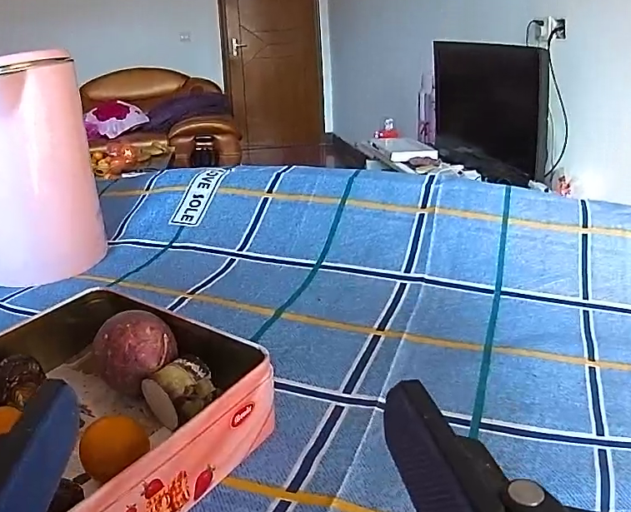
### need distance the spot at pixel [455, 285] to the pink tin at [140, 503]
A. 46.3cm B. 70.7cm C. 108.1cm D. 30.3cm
D. 30.3cm

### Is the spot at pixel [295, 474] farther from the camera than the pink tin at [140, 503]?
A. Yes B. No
A. Yes

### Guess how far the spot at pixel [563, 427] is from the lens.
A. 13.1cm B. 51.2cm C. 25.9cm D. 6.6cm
C. 25.9cm

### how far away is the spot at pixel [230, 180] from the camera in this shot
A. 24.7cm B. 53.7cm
B. 53.7cm

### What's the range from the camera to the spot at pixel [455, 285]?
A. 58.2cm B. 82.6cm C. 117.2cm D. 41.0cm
D. 41.0cm

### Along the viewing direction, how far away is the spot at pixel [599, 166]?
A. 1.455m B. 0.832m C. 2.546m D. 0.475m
A. 1.455m

